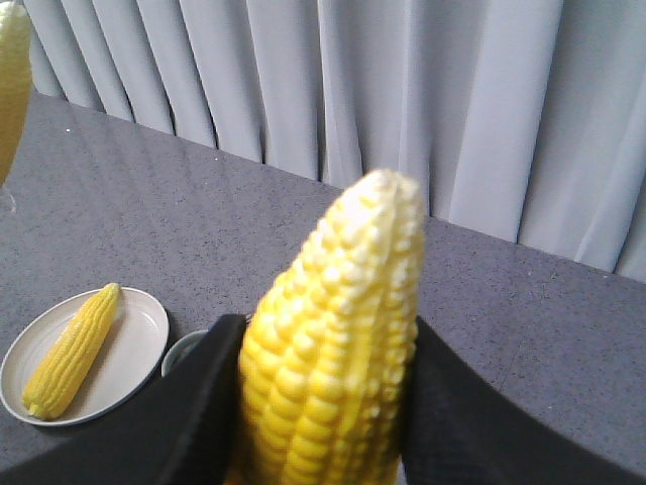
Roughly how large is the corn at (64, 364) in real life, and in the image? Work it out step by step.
True size ≈ 18.6 cm
Edge pixels: (35, 417), (111, 283)
Size in the image = √((111 - 35)² + (417 - 283)²) = 154 px
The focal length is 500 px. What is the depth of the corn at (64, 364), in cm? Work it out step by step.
Depth = focal length × true size / size in the image = 500 × 18.6 / 154 = 60.4 cm
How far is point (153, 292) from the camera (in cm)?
72.0
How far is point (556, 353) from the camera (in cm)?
58.6
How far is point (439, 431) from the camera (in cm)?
8.4
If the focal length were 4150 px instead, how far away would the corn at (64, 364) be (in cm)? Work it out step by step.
Depth = focal length × true size / size in the image = 4150 × 18.6 / 154 = 501.2 cm
